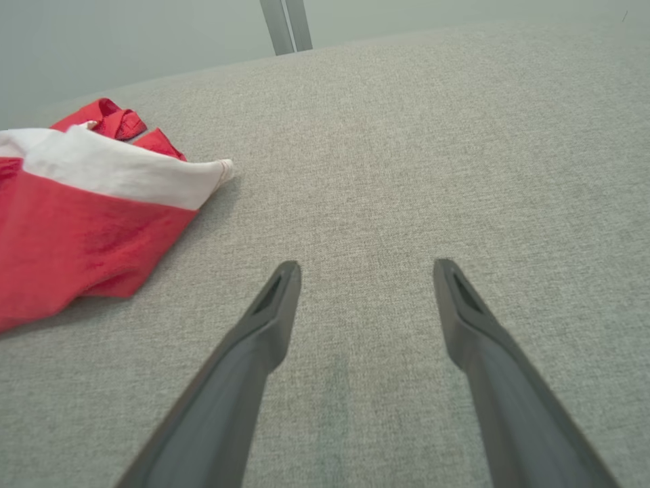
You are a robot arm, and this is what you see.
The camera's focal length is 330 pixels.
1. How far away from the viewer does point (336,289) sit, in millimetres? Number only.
158
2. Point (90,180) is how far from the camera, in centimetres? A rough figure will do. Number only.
17
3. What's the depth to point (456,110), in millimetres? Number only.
229
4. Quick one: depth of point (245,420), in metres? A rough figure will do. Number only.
0.07
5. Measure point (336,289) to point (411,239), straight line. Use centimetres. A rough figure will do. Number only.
5
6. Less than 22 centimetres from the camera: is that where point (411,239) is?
Yep.
